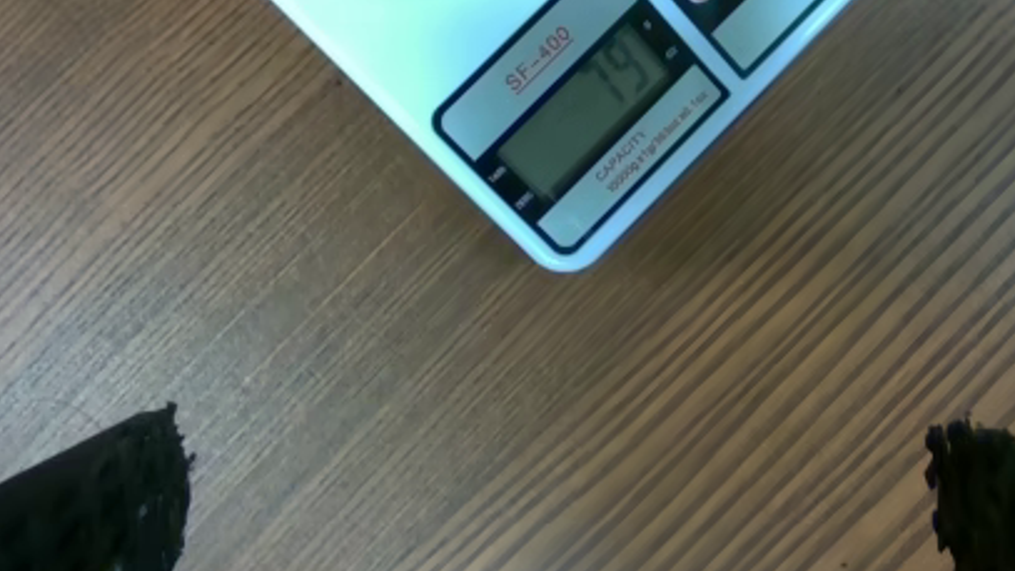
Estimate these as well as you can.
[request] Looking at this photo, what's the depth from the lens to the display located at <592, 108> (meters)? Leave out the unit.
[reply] 0.227
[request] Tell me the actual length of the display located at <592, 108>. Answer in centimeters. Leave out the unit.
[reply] 5.0
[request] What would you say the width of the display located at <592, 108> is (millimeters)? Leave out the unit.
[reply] 20
